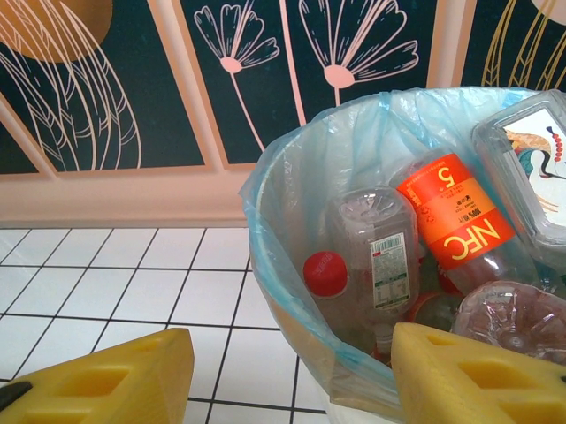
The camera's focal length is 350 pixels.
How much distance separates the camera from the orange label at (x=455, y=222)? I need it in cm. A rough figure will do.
The camera is 25 cm from the orange label at (x=455, y=222).

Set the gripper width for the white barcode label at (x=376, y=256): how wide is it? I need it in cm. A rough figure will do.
I'd put it at 3 cm.

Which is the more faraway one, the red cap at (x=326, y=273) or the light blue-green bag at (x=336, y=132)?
The light blue-green bag sits farther back.

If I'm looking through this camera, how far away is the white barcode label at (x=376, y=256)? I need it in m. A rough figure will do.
0.25 m or so.

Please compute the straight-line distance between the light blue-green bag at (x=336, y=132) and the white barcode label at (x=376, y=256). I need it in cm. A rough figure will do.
I'd say 11 cm.

